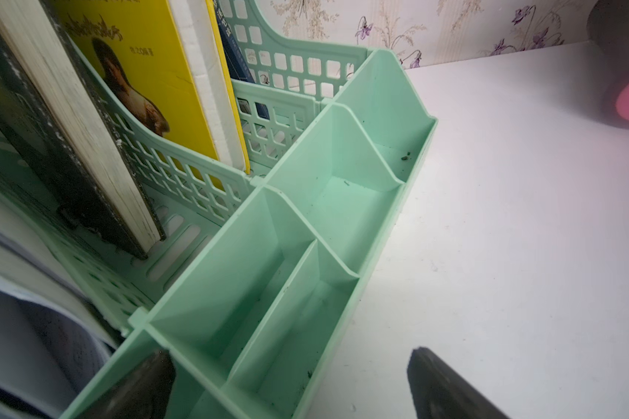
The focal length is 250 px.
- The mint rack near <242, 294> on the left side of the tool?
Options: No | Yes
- Yes
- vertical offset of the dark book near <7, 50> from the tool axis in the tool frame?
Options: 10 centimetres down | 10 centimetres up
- 10 centimetres up
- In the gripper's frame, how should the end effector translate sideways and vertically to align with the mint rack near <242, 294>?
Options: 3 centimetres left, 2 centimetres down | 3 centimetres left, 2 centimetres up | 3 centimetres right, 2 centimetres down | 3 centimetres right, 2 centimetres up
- 3 centimetres left, 2 centimetres down
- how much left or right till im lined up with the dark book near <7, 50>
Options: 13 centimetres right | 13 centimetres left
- 13 centimetres left
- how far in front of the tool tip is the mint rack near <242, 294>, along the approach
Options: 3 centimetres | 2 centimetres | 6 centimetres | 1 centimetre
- 6 centimetres
